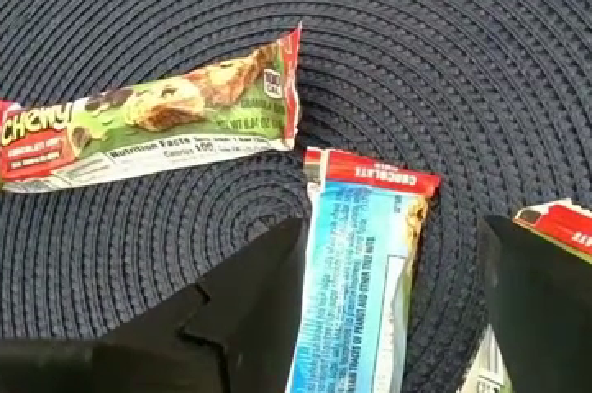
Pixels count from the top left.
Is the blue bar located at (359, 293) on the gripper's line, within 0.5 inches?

No.

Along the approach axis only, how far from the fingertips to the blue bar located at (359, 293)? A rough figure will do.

1 inch.

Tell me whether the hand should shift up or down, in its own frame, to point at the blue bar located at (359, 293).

You'd move down.

